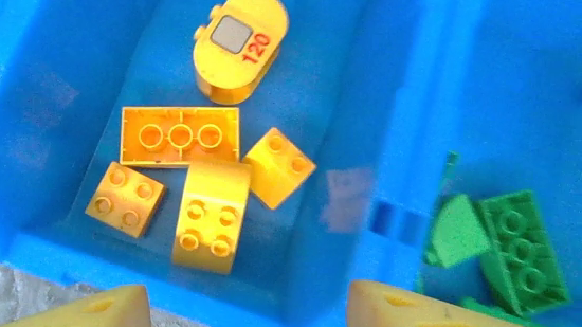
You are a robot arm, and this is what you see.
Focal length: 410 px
How far is the green brick at (520, 268) from my fingertips? Measure in centimetres. Tell me briefly.
=> The green brick at (520, 268) is 20.7 cm away.
What would it take, sideways and vertically, for the arm to point at the yellow-orange lego at (237, 46)? Measure in centimetres. Tell me briefly.
=> 0.4 cm to the left and 2.5 cm up should do it.
How far back from the lens is the yellow-orange lego at (237, 46)? Measure in centimetres. Tell me briefly.
=> The depth is 22.7 cm.
